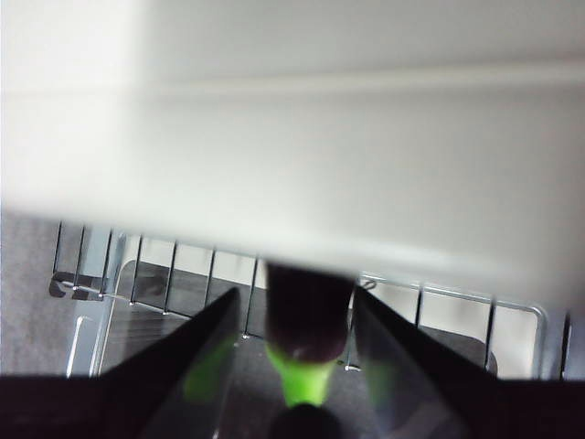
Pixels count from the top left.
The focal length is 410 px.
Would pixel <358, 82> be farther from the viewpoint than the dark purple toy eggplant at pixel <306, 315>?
No.
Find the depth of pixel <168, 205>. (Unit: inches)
Depth: 3.2 inches.
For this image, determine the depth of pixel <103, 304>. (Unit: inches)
The depth is 12.8 inches.
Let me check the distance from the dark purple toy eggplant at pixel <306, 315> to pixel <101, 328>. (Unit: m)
Straight line: 0.251 metres.
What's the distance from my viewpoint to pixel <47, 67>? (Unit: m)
0.087 metres, roughly.
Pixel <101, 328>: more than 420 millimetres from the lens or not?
No.
